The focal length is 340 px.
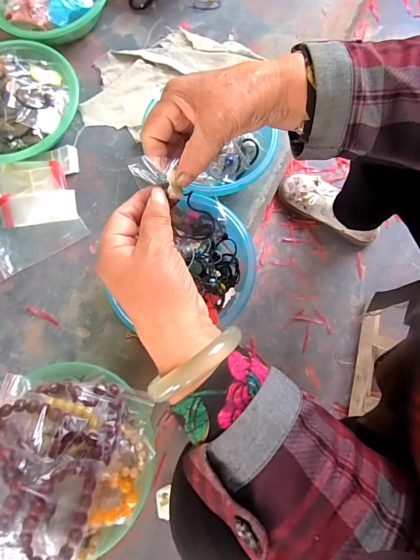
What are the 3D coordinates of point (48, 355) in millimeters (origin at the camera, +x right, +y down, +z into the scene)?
(-261, 112, 580)

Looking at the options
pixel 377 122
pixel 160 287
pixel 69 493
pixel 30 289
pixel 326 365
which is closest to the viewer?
pixel 160 287

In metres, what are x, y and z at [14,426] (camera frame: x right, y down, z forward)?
(-0.229, 0.165, 0.435)

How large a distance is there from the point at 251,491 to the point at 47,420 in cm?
30.7

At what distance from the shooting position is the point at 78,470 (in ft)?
1.349

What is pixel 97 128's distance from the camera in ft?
2.026

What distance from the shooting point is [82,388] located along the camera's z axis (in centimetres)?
48.1

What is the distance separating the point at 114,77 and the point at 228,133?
0.526 metres

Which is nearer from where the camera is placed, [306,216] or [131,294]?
[131,294]

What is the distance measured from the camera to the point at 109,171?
2.007 feet

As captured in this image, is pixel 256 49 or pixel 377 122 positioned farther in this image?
pixel 256 49

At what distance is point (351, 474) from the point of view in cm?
23.0

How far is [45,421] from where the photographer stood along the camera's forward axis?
43.5 cm

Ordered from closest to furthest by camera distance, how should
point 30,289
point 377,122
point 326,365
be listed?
point 377,122 → point 30,289 → point 326,365

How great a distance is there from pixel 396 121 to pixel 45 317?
0.570 meters

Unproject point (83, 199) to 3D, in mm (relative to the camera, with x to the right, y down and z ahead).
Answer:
(-229, -153, 607)

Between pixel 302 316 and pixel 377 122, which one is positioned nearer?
pixel 377 122

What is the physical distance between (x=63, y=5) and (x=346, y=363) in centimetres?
89.6

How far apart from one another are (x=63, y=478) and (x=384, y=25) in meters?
1.204

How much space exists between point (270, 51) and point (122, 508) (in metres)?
0.805

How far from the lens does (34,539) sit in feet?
1.342

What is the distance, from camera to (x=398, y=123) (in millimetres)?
254

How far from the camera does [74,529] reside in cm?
40.9
